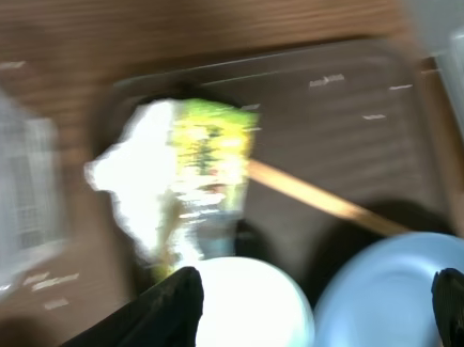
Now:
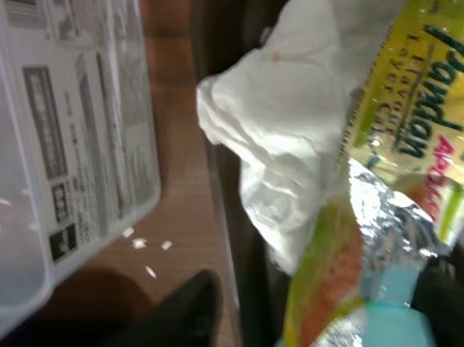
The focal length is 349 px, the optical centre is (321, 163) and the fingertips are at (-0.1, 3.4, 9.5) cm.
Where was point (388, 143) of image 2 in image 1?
[192, 172]
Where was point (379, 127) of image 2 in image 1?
[186, 165]
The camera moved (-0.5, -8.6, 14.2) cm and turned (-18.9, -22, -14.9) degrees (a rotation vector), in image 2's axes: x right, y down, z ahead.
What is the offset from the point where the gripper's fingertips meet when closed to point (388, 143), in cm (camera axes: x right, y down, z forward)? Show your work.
Same point in image 1: (192, 172)
Lens distortion: small
Without the rotation = (192, 172) rotated by (18.9, 22, 14.9) degrees = (345, 40)
Parallax in y = 40 - 143 = -103 px
Pixels from centre = 40 - 163 = -123 px
Depth = (focal length · move down - pixels from centre · move ahead) / parallax = (349 · (-8.6) - (-123) · 14.2) / (-103) = (-3001.4 - (-1746.6)) / (-103) = -1254.8 / (-103) = 12.2 cm
Right of the camera = (x - centre x) · depth / focal length = (388 - 321) · 12.2 / 349 = 2.3 cm
Down from the camera = (y - centre y) · depth / focal length = (143 - 163) · 12.2 / 349 = -0.7 cm
Offset = (right, down, depth) - fingertips = (2.3, -0.7, 12.2) - (-0.1, 3.4, 9.5) = (2.4, -4.1, 2.7) cm
Would closing now pinch that exact spot? no
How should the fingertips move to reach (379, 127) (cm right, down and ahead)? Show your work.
Same point in image 1: (186, 165)
Lens distortion: small
Without the rotation = (186, 165) rotated by (18.9, 22, 14.9) degrees = (341, 31)
Parallax in y = 31 - 127 = -96 px
Pixels from centre = 31 - 163 = -132 px
Depth = (focal length · move down - pixels from centre · move ahead) / parallax = (349 · (-8.6) - (-132) · 14.2) / (-96) = (-3001.4 - (-1874.4)) / (-96) = -1127 / (-96) = 11.7 cm
Right of the camera = (x - centre x) · depth / focal length = (379 - 321) · 11.7 / 349 = 1.9 cm
Down from the camera = (y - centre y) · depth / focal length = (127 - 163) · 11.7 / 349 = -1.2 cm
Offset = (right, down, depth) - fingertips = (1.9, -1.2, 11.7) - (-0.1, 3.4, 9.5) = (2.0, -4.6, 2.2) cm
Would closing now pinch that exact spot? no
